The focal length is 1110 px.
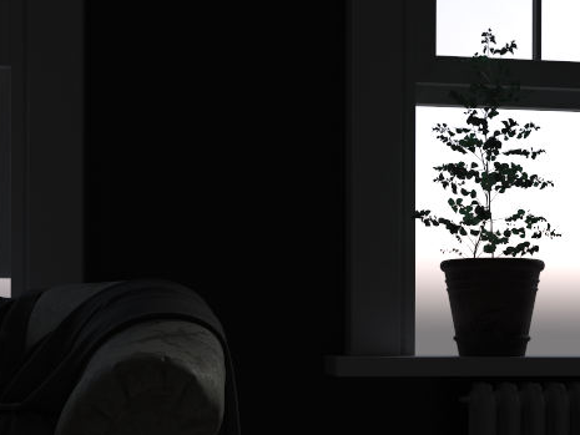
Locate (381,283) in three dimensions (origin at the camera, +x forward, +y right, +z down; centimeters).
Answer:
(393, 32, 24)

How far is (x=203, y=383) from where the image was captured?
2311 millimetres

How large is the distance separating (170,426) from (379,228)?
1803 mm

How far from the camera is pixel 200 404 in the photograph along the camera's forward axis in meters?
2.29

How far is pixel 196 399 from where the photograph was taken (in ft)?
7.49

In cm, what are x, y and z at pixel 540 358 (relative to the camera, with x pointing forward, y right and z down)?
(380, 88, 49)

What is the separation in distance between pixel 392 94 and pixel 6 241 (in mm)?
1446

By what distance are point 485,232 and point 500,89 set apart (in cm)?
55

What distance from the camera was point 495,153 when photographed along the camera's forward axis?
3854 millimetres

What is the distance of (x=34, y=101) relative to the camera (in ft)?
12.7

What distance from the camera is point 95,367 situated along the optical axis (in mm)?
2416

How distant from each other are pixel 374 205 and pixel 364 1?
722mm

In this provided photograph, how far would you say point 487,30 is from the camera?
413 cm

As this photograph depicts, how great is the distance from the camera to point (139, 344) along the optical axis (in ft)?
8.07

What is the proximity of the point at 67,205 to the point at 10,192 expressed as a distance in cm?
22

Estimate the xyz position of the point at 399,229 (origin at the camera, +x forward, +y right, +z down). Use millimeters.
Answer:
(3960, 393, 45)

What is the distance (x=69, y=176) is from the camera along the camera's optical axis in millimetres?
3859
